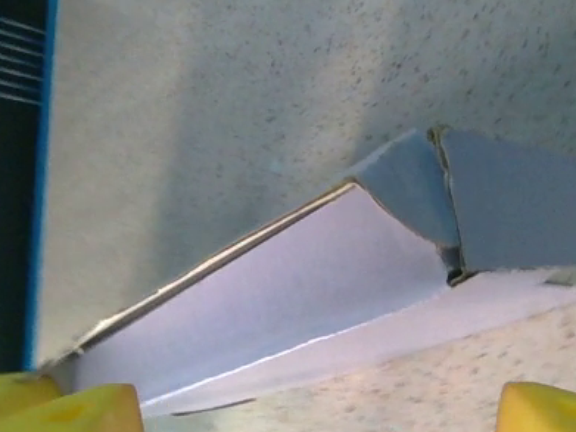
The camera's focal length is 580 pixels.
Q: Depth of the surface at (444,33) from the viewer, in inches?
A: Around 11.0in.
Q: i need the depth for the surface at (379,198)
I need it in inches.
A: Around 4.5in.
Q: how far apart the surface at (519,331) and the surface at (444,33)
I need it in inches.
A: Around 5.7in.
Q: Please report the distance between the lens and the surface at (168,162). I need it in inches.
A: Around 19.1in.
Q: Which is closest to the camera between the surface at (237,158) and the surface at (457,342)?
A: The surface at (457,342).
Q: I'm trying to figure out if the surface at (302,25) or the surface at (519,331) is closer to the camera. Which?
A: The surface at (519,331).
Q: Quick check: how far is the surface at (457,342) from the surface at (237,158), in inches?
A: Around 8.3in.
